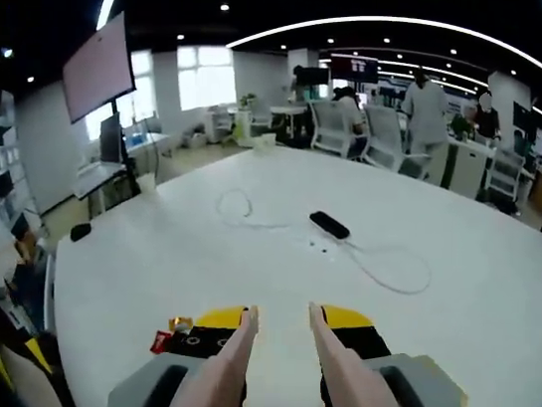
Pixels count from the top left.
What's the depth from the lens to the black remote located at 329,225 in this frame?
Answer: Roughly 0.473 m.
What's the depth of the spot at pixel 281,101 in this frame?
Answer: Roughly 5.752 m.
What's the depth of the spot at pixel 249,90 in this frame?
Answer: Roughly 5.109 m.
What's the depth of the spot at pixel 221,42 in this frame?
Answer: Roughly 4.148 m.
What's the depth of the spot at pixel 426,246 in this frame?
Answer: Roughly 0.391 m.
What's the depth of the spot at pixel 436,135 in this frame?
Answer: Roughly 1.478 m.
